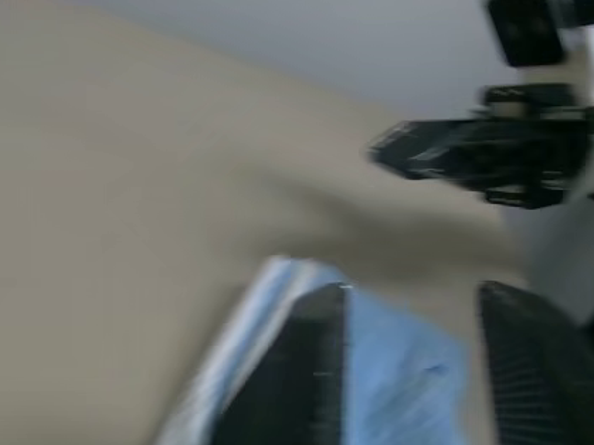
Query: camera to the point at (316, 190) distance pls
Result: 429 millimeters
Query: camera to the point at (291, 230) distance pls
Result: 368 millimeters
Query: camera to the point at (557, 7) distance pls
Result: 253 millimeters
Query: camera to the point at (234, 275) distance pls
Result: 306 millimeters
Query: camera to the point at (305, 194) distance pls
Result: 419 millimeters
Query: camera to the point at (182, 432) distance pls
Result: 205 millimeters
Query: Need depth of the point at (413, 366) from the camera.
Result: 274 millimeters
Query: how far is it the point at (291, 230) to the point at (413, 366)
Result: 131 millimeters
